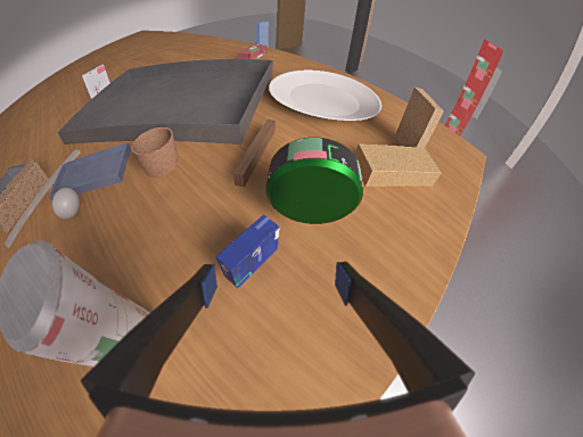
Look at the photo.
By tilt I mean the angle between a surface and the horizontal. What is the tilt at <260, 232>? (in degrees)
about 1°
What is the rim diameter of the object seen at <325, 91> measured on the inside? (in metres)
about 0.193 m
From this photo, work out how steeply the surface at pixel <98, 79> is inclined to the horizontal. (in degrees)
about 90°
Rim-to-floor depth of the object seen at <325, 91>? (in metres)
about 0.015 m
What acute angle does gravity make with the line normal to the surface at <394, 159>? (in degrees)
about 0°
